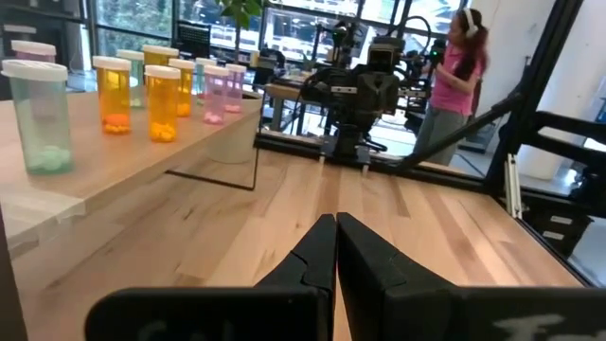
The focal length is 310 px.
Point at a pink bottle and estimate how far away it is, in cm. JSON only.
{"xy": [215, 74], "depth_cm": 33.2}
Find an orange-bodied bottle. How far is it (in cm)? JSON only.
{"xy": [112, 66], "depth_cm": 24.4}
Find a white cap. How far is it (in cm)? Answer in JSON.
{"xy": [32, 70], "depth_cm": 16.2}
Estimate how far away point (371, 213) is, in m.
0.541
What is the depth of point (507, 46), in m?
3.567
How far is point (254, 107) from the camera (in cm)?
47.4
